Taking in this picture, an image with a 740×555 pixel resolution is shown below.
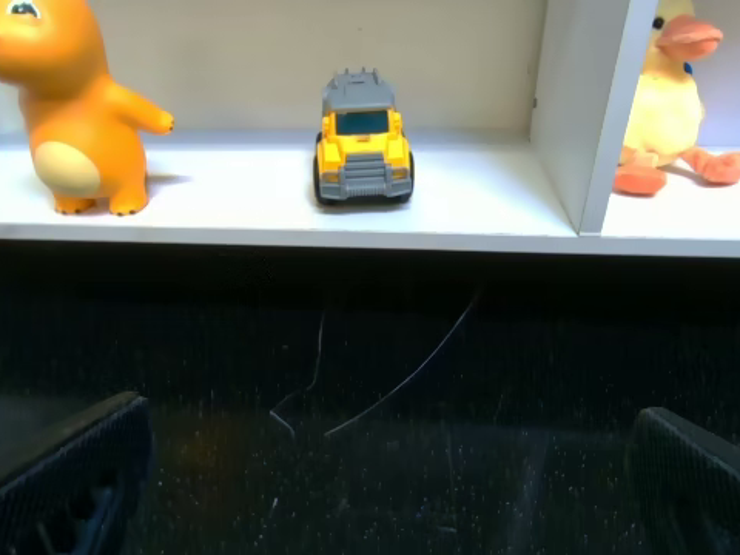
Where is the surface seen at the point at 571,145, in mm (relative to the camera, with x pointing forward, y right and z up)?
(312, 125, 82)

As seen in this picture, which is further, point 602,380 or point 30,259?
point 30,259

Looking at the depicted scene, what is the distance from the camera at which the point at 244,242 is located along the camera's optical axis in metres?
0.311

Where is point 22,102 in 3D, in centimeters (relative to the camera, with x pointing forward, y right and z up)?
(28.1, -19.9, 10.0)

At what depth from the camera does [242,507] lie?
246mm

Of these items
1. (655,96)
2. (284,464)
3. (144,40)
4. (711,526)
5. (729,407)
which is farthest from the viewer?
(144,40)

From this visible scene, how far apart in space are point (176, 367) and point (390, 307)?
160mm

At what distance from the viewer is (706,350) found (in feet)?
1.094

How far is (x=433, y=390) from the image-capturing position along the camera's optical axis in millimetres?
311

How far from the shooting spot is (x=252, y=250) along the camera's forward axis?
1.517 feet

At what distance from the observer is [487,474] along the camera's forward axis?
10.22 inches

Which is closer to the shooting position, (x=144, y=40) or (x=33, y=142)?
(x=33, y=142)

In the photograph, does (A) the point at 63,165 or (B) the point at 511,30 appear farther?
(B) the point at 511,30

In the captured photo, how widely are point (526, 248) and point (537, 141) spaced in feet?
0.477

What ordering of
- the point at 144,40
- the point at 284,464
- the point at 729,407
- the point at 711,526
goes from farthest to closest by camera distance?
1. the point at 144,40
2. the point at 729,407
3. the point at 284,464
4. the point at 711,526

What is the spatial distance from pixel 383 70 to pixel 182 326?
0.892ft

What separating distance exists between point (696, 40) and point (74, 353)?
18.00 inches

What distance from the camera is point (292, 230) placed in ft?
0.993

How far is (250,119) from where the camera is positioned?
46.9cm

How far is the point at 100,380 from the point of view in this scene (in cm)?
32.5

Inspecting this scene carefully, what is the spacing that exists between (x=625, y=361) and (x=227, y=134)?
0.378 m

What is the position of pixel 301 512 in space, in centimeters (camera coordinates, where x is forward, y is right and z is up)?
(24.4, -3.4, -11.5)

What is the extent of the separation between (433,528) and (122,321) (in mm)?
276
